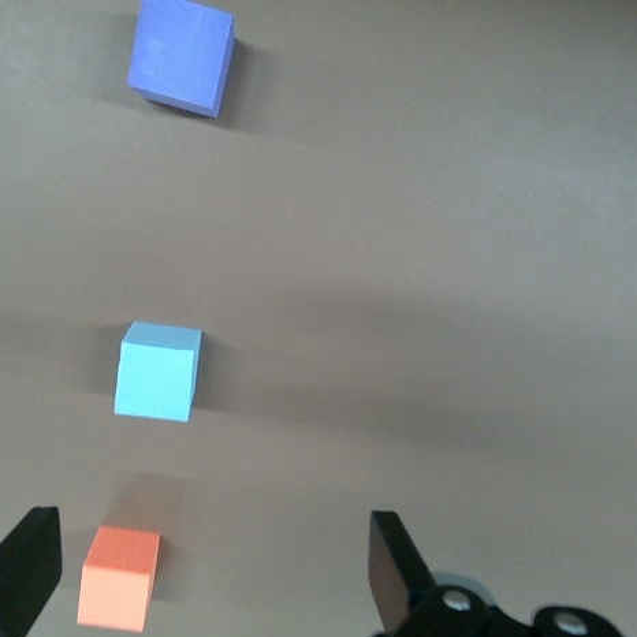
Q: What's the along-axis gap between the gripper tips and the blue block at 156,372, in inches?
A: 9.7 inches
Q: How much reach is still needed along the approach axis to get level with the orange block at 120,577, in inches?
A: 11.2 inches
Q: How far left or right of the fingertips is the purple block at 181,55, in inches?
A: left: 1.4 inches
Q: How far is the orange block at 120,577 displaced sideways from the gripper fingers, in inches?
A: left: 4.2 inches
Q: Distance of the purple block at 181,55 from the lens, in inches?
A: 13.9 inches
Q: Which way to the blue block at 156,372 from the tool tip, left or right?
A: left
